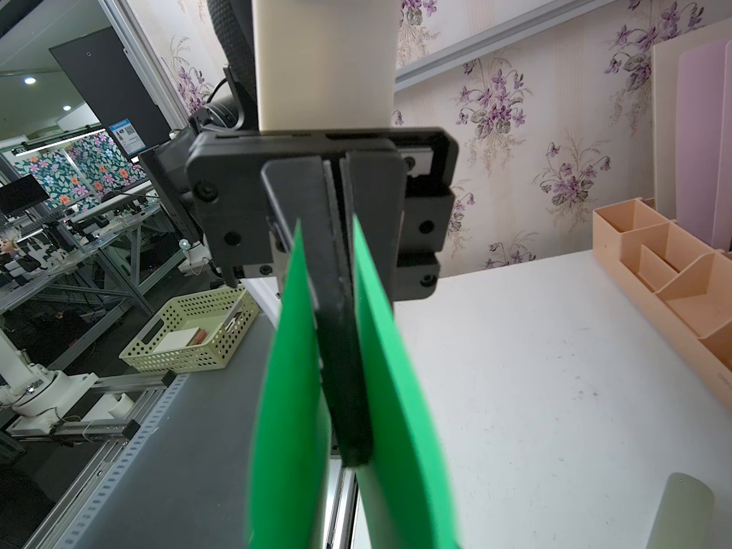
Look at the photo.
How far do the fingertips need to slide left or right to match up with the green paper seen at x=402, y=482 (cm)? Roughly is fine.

Right: 1 centimeter.

